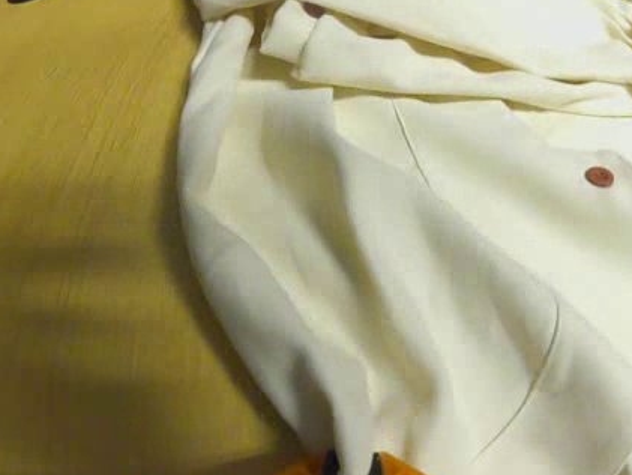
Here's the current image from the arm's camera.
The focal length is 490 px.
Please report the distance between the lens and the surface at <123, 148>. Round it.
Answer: 0.23 m.
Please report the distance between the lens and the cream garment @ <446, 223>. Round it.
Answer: 0.18 m.
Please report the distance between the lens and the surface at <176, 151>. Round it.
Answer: 0.23 m.
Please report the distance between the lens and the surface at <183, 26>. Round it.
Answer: 0.31 m.
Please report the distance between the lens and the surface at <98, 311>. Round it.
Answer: 0.17 m.
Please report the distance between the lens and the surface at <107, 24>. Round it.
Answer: 0.31 m.
